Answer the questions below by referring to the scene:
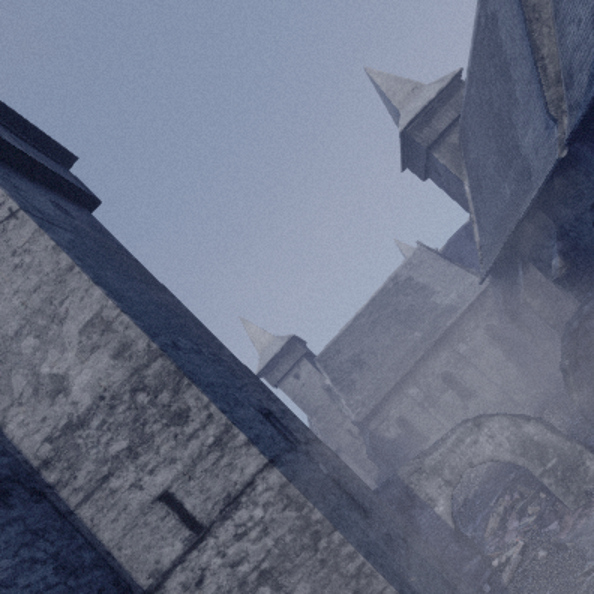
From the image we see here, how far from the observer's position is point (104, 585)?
6.03 metres

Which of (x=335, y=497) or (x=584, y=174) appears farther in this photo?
(x=584, y=174)

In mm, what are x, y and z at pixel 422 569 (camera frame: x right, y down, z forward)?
(2027, 4406, 7077)

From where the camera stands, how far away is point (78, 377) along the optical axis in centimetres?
718

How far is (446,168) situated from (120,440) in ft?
76.0

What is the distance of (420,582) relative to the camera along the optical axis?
649 centimetres

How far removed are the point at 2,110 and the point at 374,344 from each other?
2808 centimetres

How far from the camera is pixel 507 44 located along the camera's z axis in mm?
14929

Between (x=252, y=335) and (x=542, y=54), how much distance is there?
30.3 m

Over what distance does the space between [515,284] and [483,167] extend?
573 cm

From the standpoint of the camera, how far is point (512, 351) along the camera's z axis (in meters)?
31.1

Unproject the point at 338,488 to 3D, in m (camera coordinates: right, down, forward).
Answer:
(0.69, 3.16, 7.51)

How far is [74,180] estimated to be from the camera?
1135 cm

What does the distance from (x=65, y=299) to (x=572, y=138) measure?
38.1ft

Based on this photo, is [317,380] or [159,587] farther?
[317,380]

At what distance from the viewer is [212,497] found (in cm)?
639

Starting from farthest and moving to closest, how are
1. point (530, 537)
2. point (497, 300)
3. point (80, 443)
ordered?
point (497, 300), point (530, 537), point (80, 443)

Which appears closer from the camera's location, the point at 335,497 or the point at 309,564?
the point at 309,564

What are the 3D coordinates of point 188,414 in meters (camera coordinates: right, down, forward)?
(-1.48, 1.67, 6.69)

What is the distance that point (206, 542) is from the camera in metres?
6.29

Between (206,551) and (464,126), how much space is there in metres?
22.9

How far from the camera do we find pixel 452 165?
83.3ft

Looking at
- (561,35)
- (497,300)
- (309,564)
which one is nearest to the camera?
(309,564)
